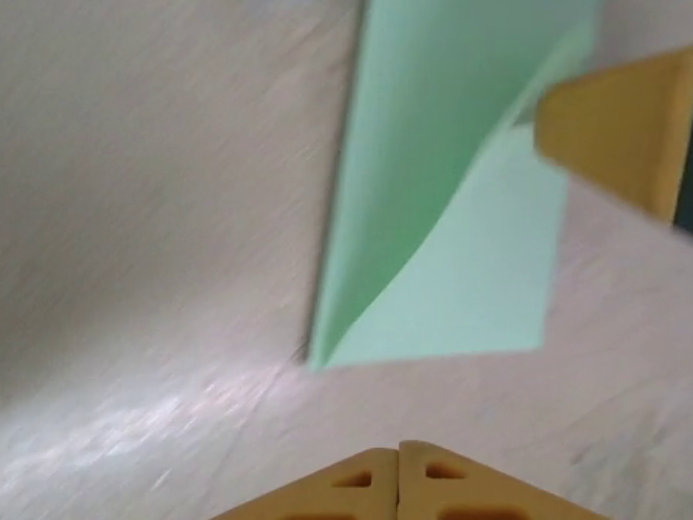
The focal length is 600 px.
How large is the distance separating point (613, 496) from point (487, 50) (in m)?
0.23

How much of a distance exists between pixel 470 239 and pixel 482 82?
1.76 inches

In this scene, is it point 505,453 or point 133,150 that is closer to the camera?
point 133,150

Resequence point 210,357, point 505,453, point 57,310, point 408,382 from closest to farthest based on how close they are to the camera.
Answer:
1. point 57,310
2. point 210,357
3. point 408,382
4. point 505,453

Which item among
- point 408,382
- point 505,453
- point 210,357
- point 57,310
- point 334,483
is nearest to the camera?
point 334,483

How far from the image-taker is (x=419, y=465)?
0.08 meters

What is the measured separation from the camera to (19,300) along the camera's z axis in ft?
0.34

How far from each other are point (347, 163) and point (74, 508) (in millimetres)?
90

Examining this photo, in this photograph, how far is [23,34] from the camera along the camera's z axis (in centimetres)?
9.6

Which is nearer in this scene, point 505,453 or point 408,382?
point 408,382

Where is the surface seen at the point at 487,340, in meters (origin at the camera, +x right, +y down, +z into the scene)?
(0.045, 0.026, 0.190)

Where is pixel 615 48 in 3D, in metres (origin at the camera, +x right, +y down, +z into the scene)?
(0.096, -0.075, 0.205)

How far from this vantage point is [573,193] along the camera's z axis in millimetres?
206

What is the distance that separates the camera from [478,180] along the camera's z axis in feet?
0.56

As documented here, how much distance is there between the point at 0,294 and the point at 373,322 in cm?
8.5

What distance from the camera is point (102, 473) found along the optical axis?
0.390ft

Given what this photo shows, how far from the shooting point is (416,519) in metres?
0.07

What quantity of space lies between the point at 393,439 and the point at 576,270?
0.10m

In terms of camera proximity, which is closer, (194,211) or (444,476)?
(444,476)

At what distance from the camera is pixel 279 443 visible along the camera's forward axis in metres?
0.14

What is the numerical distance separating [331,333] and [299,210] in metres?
0.03

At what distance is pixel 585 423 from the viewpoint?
24.6cm

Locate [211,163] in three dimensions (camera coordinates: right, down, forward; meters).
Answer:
(-0.026, -0.019, 0.120)
